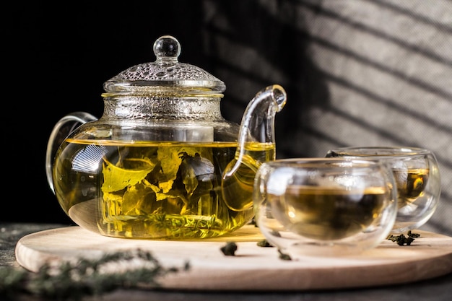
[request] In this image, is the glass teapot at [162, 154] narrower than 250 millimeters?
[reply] Yes
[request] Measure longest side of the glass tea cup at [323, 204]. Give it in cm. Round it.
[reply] 8 centimeters end to end.
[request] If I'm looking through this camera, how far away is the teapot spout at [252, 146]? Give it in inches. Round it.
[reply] It's about 26 inches away.
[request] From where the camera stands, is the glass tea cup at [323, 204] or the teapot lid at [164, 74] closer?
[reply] The glass tea cup is in front.
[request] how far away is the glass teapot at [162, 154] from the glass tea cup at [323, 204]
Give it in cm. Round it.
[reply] Around 13 centimeters.
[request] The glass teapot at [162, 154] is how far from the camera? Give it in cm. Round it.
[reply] 67 centimeters, roughly.
